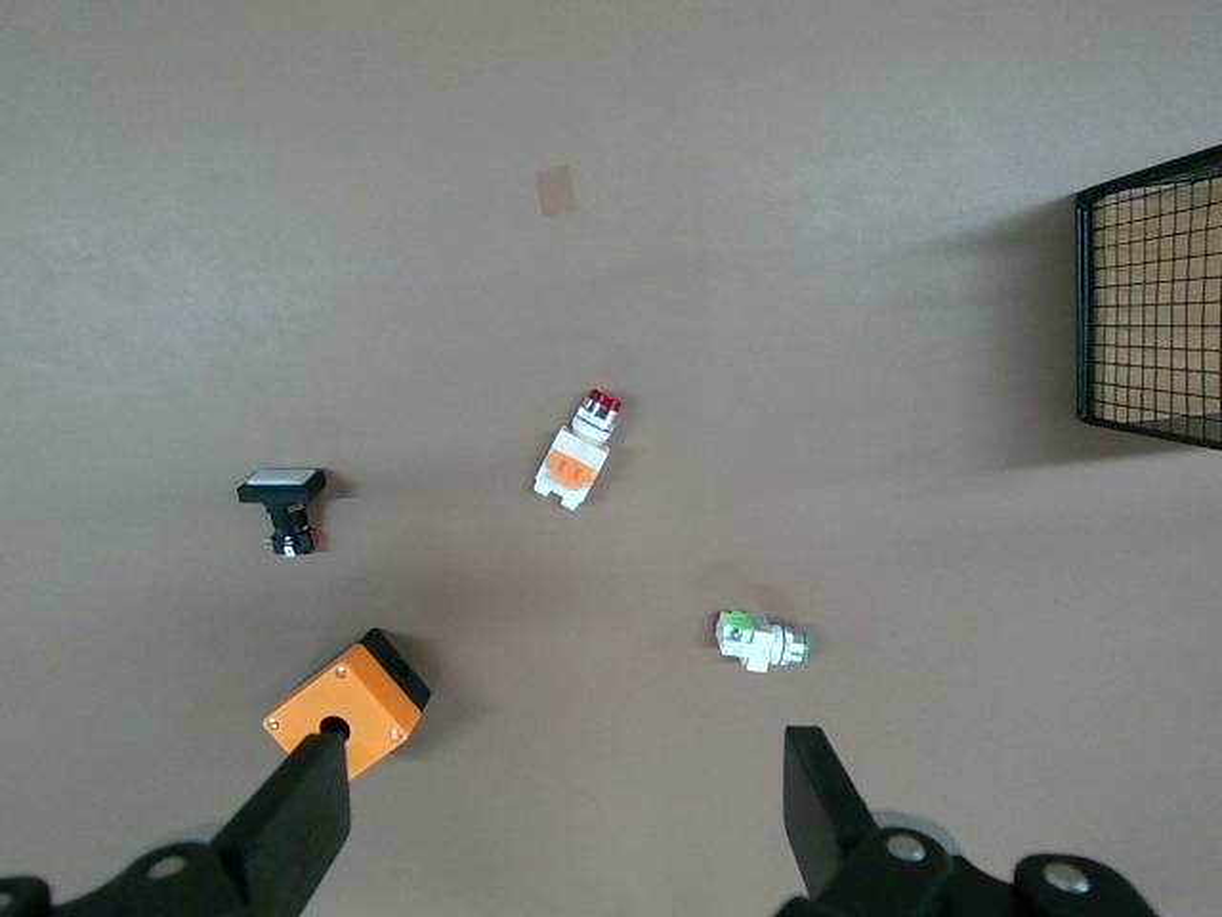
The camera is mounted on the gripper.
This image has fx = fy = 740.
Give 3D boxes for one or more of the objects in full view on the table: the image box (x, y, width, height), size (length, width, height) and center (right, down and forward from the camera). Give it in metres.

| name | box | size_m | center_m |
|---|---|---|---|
| white orange connector | [535, 390, 87, 120] | [0.081, 0.037, 0.025] | [-0.021, -0.008, 0.520] |
| black plastic part | [237, 468, 90, 88] | [0.058, 0.051, 0.034] | [-0.229, 0.041, 0.531] |
| white green connector | [714, 609, 96, 63] | [0.068, 0.033, 0.034] | [0.108, 0.132, 0.536] |
| black plastic part | [361, 629, 71, 82] | [0.069, 0.012, 0.021] | [-0.159, 0.158, 0.556] |

